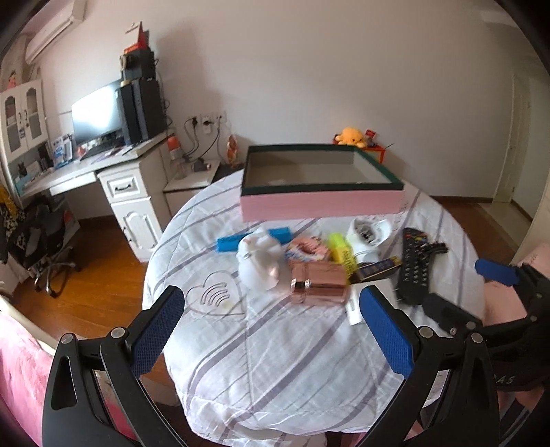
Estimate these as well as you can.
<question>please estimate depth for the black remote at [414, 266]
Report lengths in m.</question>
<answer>0.220</answer>
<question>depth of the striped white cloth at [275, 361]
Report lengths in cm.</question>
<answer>16.0</answer>
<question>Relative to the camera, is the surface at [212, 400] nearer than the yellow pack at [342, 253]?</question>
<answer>Yes</answer>
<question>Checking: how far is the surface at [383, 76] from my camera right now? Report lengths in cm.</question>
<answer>107.4</answer>
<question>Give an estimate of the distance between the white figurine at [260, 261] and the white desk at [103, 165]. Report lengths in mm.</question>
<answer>1095</answer>
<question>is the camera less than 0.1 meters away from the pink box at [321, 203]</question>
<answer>No</answer>
